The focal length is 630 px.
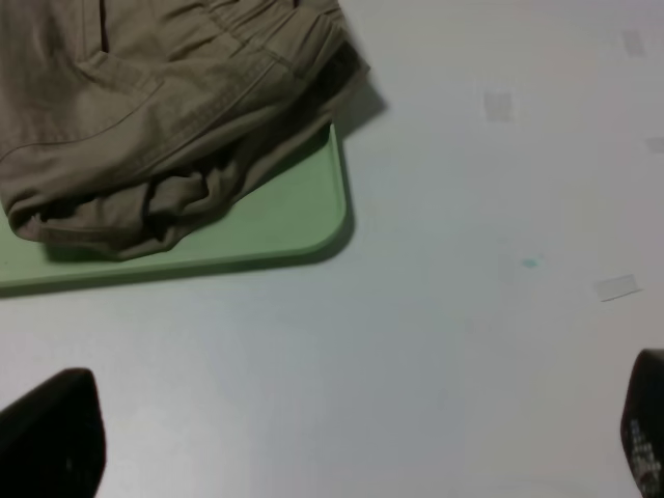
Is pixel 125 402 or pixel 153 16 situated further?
pixel 153 16

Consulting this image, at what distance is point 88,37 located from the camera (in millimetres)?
463

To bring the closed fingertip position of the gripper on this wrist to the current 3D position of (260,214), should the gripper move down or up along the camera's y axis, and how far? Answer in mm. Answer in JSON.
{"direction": "up", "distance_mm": 56}

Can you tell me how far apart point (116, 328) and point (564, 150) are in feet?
1.07

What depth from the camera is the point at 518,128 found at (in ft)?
1.52

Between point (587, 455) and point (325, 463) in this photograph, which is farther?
point (325, 463)

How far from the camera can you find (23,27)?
439 mm

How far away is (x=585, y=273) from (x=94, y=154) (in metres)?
0.32

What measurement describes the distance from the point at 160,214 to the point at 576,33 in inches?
14.16

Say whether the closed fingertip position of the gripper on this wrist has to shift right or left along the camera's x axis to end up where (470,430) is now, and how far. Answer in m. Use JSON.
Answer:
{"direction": "right", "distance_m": 0.071}

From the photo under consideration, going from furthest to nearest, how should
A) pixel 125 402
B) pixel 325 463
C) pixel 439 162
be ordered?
pixel 439 162 > pixel 325 463 > pixel 125 402

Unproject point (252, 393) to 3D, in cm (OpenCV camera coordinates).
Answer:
(-4.9, 8.2, 36.7)

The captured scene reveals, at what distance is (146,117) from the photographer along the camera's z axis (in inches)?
15.86

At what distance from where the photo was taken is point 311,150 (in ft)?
1.48

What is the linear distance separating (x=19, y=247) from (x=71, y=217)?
0.06m

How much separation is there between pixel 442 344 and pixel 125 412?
0.973 feet

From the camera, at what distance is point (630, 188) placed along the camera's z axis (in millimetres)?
436

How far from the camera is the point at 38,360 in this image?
1.247ft

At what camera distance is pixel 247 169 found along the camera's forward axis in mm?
437

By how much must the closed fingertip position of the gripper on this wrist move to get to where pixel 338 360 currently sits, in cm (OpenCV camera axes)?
(-0.3, 3.4, 25.2)

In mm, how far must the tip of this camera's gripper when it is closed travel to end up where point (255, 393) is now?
254

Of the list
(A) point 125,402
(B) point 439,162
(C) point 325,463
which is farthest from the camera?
(B) point 439,162

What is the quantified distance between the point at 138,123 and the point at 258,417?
0.20 meters

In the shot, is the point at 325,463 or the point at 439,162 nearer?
the point at 325,463

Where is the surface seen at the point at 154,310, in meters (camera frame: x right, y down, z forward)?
(-0.115, 0.036, 0.395)

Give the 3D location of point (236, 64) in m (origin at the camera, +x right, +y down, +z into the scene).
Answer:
(-0.066, -0.122, 0.409)

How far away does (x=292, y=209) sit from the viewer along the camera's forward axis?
0.43 m
